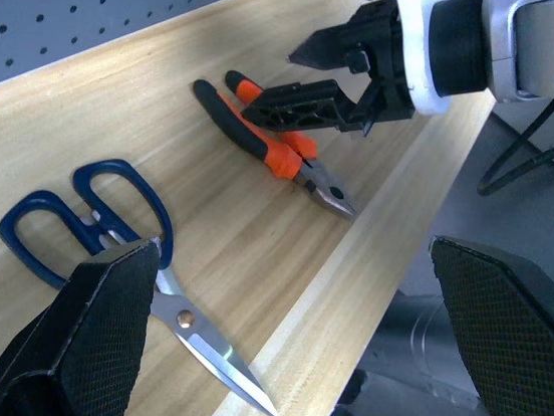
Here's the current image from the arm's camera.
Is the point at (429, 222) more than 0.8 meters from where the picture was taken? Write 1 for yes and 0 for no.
0
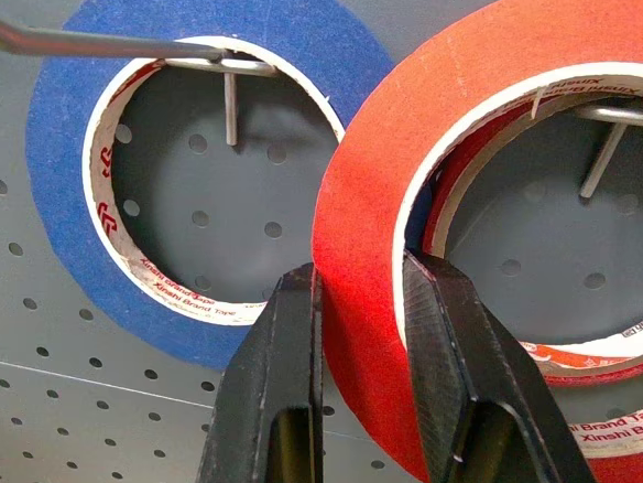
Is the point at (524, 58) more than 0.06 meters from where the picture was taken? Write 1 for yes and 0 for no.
1
